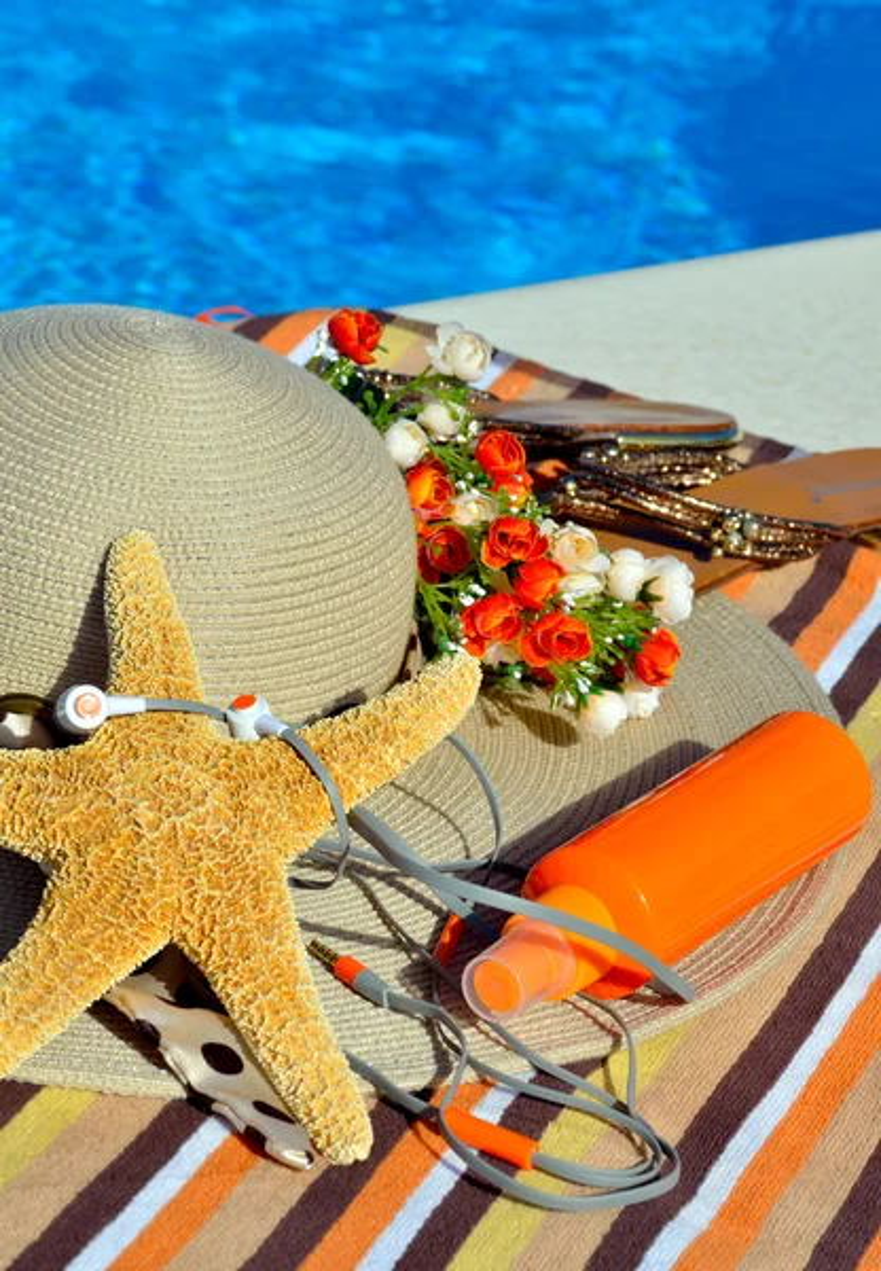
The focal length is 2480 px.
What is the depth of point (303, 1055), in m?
0.69
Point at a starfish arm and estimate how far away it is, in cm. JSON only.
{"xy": [278, 1007], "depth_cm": 69.7}
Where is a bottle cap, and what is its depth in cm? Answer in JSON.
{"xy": [538, 958], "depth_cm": 74.7}
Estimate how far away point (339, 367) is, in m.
0.95
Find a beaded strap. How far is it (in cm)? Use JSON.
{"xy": [687, 515], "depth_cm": 100.0}
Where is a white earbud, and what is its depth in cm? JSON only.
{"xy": [92, 708], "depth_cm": 72.9}
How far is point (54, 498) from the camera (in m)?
0.76
